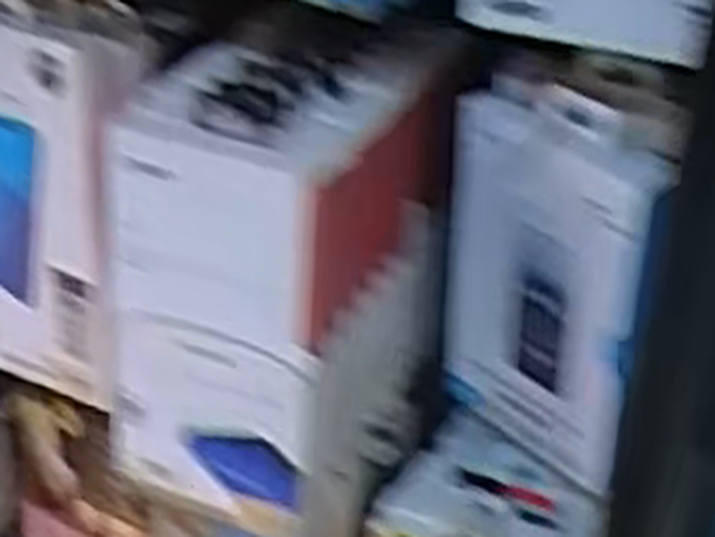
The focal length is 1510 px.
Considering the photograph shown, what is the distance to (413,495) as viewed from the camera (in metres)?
0.889

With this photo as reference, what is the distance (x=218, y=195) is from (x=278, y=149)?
0.039 meters

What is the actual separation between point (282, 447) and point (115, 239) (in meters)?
0.137

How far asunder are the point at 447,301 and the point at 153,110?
0.723 feet

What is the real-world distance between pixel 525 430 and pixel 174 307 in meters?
0.222

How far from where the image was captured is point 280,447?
2.587 feet

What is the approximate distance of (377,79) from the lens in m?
0.818

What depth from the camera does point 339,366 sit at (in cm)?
81.8

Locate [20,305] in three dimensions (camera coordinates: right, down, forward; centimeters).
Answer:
(-19.5, 2.2, 89.0)

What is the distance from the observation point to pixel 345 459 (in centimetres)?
90.6

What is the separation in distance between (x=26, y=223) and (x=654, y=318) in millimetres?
355

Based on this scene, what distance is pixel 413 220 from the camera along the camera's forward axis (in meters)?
0.871

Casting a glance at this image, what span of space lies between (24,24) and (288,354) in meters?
0.232

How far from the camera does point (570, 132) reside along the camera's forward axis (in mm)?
783

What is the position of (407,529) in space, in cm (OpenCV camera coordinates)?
(2.9, 15.2, 86.8)

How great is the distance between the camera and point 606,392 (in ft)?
2.587

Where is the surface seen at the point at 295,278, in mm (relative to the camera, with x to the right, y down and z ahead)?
(-31, 5, 756)

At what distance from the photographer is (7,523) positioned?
3.825 ft
